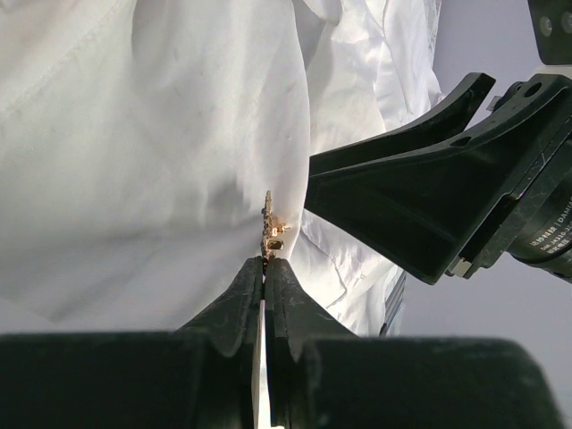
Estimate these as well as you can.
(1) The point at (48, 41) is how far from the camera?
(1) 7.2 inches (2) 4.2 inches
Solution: 2
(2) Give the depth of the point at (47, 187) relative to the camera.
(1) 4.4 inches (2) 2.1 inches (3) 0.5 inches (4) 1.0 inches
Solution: 1
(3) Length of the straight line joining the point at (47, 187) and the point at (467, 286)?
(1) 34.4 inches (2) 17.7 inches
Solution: 1
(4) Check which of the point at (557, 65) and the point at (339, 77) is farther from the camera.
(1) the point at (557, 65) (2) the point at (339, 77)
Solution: 2
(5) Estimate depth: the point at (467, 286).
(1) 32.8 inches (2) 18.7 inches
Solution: 1
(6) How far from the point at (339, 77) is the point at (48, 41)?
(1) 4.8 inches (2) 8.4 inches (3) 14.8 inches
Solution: 2
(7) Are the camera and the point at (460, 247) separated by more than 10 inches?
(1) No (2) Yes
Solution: 1
